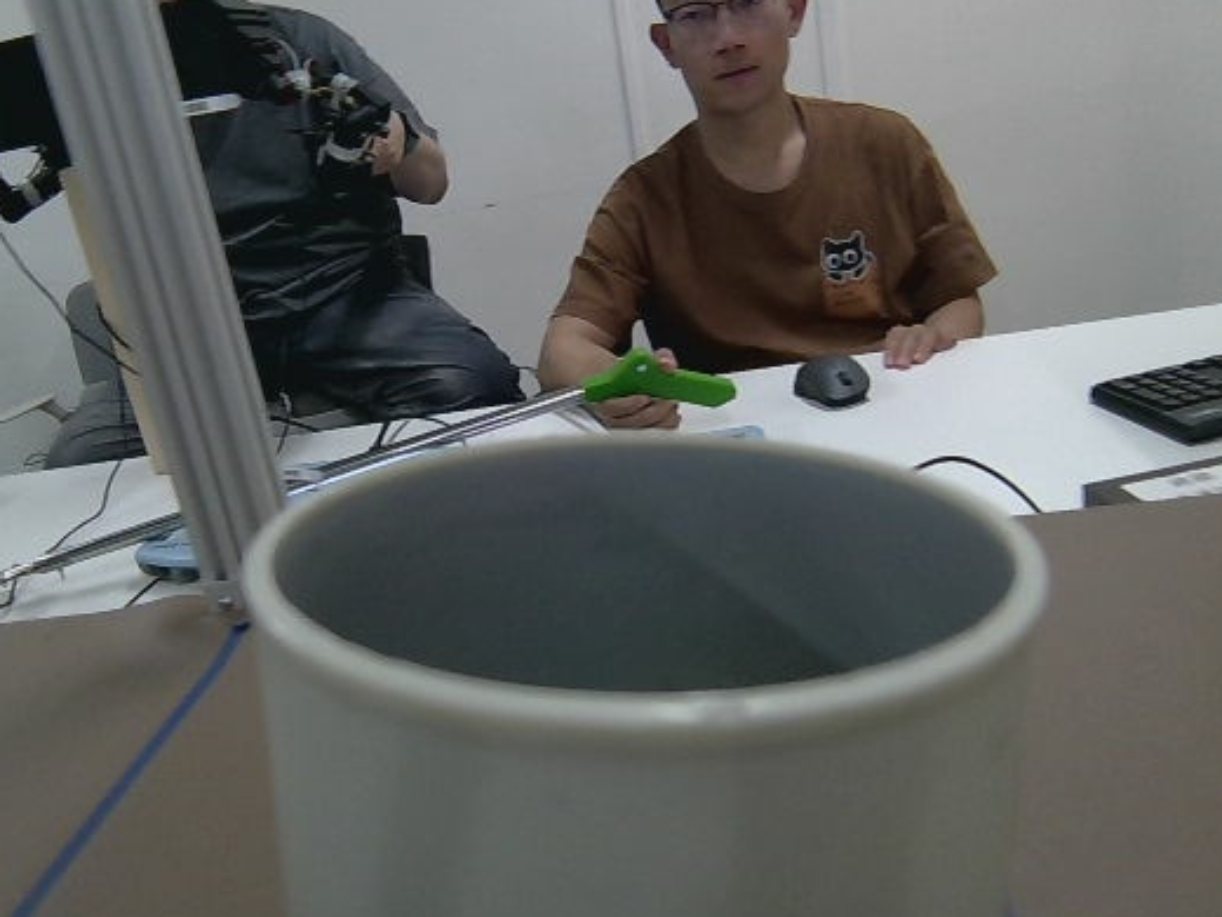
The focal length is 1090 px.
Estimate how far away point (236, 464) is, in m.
0.673
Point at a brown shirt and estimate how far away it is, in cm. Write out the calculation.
Location: (739, 280)
Edge pixels: (567, 289), (952, 193)
Size in pixels = √((952 − 567)² + (289 − 193)²) = 397 px
Real size ≈ 53.2 cm
Depth = focal length × real size ÷ size in pixels = 1090 × 53.2 ÷ 397 = 146.1 cm
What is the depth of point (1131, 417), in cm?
97.9
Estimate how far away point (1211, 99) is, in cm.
226.7
